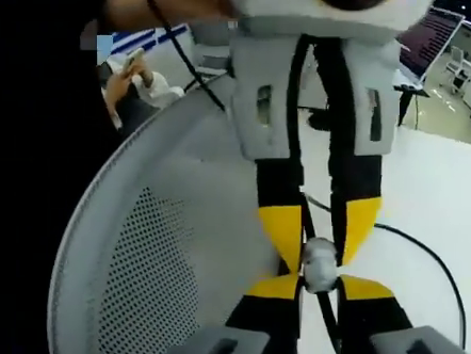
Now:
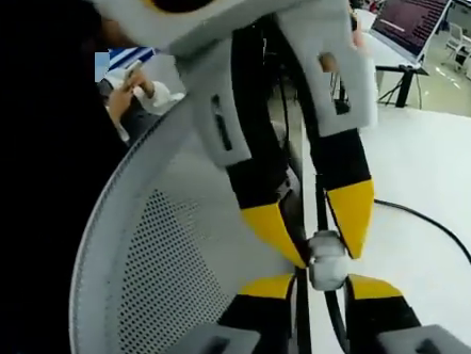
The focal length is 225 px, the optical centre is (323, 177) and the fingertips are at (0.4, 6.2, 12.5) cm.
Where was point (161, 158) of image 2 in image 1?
[158, 151]
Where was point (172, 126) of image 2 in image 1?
[175, 118]
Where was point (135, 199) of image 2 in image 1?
[126, 192]
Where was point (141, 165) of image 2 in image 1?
[137, 156]
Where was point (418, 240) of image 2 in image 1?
[401, 258]
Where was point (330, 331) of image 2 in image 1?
[323, 331]
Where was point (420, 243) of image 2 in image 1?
[403, 261]
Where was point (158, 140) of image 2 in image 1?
[159, 130]
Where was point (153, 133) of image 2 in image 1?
[156, 123]
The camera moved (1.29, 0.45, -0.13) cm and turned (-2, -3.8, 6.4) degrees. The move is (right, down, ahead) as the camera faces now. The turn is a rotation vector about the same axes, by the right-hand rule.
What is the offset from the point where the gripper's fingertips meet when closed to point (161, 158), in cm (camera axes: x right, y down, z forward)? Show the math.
Match in image 1: (158, 151)
Lens distortion: significant, but it mostly cancels in the depth
Corrected for the turn = (158, 151) rotated by (2, 3.8, -6.4) degrees = (177, 161)
Parallax in x = 177 - 161 = 16 px
Pixels from centre = 177 - 323 = -146 px
Depth = (focal length * move right - pixels from centre * move ahead) / parallax = (225 * 1.29 - (-146) * (-0.13)) / 16 = (290.25 - 18.98) / 16 = 271.27 / 16 = 17.0 cm
Right of the camera ≈ -15.1 cm
Down from the camera ≈ -1.8 cm
From the fingertips = (right, down, depth) - fingertips = (-15.1, -1.8, 17.0) - (0.4, 6.2, 12.5) = (-15.5, -8.0, 4.5) cm
Is that point where the fingertips would close? no
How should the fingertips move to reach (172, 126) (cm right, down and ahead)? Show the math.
Match in image 1: (175, 118)
Lens distortion: too large to triangulate
Estimated depth ≈ 17.5 cm
Right of the camera ≈ -14.3 cm
Down from the camera ≈ -4.9 cm
From the fingertips = (right, down, depth) - fingertips = (-14.3, -4.9, 17.5) - (0.4, 6.2, 12.5) = (-14.7, -11.1, 5.0) cm
Is that point where the fingertips would close? no
